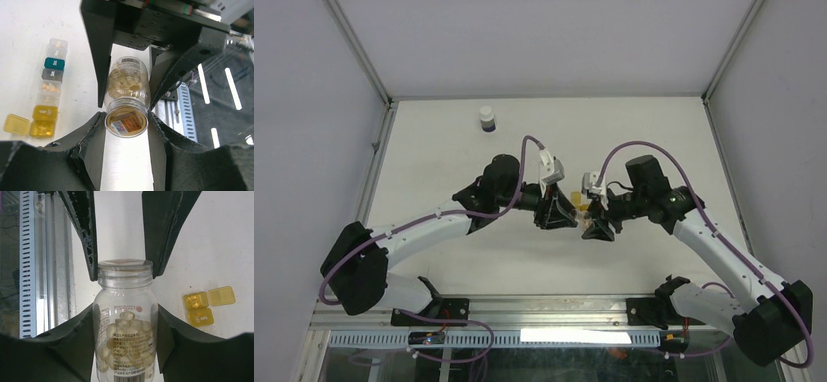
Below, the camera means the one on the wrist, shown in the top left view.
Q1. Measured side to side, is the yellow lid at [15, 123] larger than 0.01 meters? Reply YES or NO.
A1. YES

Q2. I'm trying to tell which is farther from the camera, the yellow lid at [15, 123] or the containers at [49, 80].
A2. The containers

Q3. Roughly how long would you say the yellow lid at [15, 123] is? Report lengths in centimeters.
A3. About 4.1 centimeters

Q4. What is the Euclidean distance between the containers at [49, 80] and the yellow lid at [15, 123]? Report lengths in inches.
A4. About 4.2 inches

